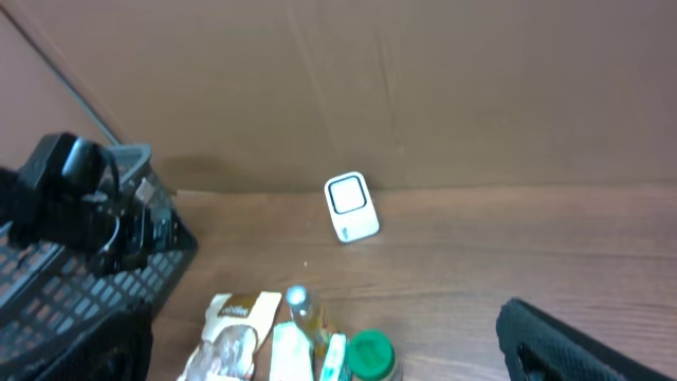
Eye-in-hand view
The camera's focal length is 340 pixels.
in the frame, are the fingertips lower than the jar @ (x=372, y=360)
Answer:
No.
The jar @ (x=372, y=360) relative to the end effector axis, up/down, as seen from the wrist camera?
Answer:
Down 333 millimeters.
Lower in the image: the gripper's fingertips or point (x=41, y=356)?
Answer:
Point (x=41, y=356).
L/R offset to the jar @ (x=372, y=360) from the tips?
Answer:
Right 49 millimeters.
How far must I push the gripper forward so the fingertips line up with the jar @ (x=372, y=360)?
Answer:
~254 millimeters.
